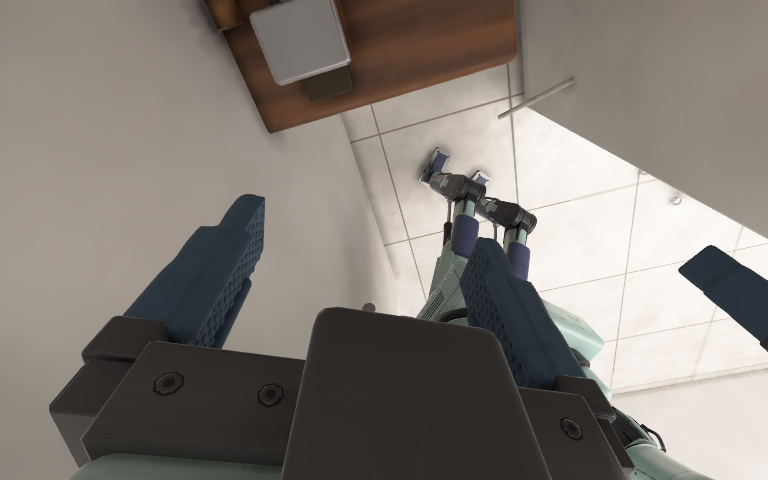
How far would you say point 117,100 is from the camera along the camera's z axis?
0.27 meters

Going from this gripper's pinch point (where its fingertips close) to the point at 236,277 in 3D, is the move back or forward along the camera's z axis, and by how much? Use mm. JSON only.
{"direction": "back", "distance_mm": 36}

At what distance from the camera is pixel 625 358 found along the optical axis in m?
2.07

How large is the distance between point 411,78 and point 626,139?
0.53 m

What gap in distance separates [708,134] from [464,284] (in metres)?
0.63

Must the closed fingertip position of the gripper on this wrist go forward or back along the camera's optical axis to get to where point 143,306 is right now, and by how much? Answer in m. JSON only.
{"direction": "back", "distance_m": 0.074}

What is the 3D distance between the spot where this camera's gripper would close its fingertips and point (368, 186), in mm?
1304

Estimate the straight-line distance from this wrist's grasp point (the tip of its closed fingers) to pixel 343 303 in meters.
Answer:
0.59

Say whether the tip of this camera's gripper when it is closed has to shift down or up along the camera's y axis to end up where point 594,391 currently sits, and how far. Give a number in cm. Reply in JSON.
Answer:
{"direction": "down", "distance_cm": 3.9}

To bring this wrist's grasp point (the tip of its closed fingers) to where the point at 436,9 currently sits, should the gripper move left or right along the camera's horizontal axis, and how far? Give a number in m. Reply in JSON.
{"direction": "right", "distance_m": 0.078}

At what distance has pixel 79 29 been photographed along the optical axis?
0.25 m

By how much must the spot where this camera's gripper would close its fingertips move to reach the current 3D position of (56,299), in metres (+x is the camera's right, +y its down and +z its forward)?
(-0.176, 0.032, 0.033)

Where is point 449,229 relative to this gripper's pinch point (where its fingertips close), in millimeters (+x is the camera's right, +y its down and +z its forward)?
(204, -33, 873)

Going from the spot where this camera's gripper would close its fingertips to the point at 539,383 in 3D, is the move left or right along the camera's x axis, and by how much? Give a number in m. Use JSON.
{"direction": "right", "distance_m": 0.050}

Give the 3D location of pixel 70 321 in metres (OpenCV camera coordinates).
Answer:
(-0.179, 0.046, 0.195)

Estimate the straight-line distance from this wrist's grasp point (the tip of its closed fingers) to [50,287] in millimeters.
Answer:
182

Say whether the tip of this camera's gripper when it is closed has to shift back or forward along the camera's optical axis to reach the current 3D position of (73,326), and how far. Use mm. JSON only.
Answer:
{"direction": "forward", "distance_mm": 38}

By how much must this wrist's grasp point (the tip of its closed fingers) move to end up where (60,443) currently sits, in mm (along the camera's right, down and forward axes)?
(-160, 104, 18)

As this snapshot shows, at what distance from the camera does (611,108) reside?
765mm
